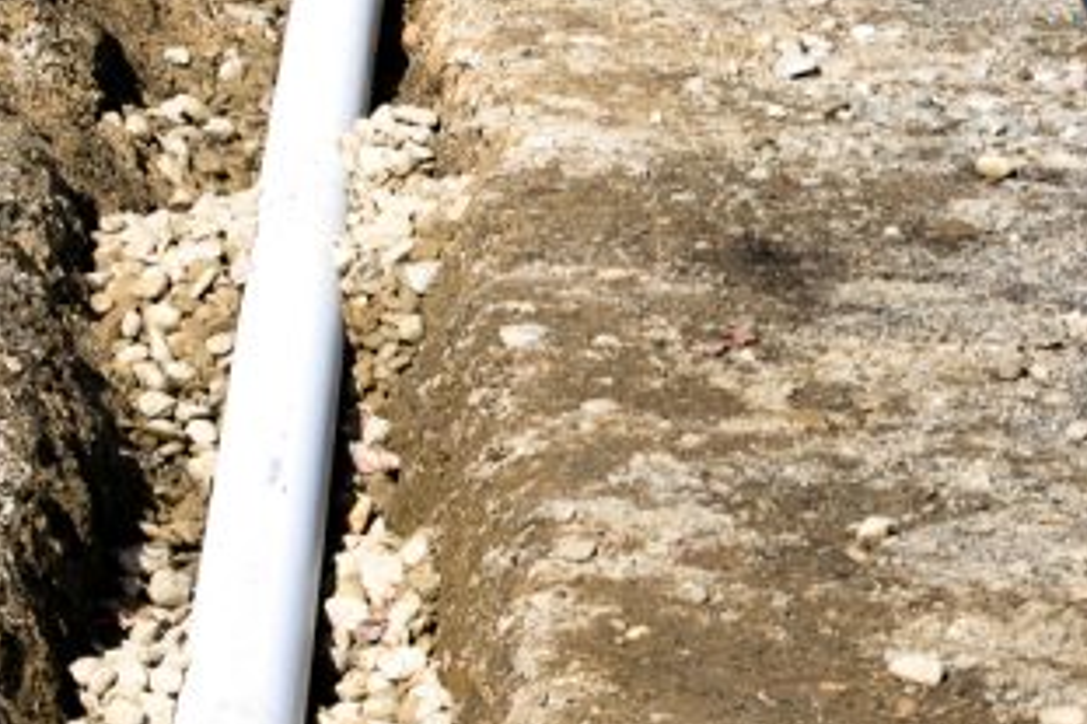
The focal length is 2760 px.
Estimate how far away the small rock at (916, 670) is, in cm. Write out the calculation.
Opposite edges: (886, 663), (946, 673)
Real size ≈ 10.9 cm
Size in pixels = √((946 - 886)² + (673 - 663)²) = 61 px
Depth = focal length × real size / size in pixels = 2760 × 10.9 / 61 = 493.2 cm
